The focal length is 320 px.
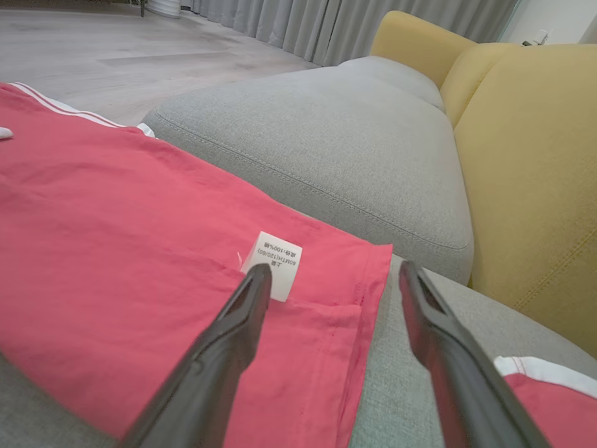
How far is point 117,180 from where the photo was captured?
23.8 cm

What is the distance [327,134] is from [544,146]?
0.347 meters

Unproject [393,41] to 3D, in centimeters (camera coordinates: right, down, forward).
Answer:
(67.9, -129.3, 228.4)

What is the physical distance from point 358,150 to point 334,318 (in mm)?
380

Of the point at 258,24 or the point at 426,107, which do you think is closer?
the point at 426,107

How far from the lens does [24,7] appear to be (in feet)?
6.298

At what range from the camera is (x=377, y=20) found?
294.6 centimetres

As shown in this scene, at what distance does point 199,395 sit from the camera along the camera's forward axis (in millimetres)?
63

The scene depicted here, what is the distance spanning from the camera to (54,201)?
0.196 m

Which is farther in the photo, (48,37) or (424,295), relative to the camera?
(48,37)

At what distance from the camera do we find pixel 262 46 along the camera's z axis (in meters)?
3.049

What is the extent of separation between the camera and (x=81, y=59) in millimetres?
1509

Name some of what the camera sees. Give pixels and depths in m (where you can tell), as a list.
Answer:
- care label (273, 264)
- yellow backrest (595, 195): 0.329 m

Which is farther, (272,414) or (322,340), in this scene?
(322,340)

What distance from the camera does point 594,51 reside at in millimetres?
503

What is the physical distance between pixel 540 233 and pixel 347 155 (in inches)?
11.34

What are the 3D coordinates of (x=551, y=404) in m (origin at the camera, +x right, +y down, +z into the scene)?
(0.142, 0.101, 0.156)

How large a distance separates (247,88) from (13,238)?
1.692ft
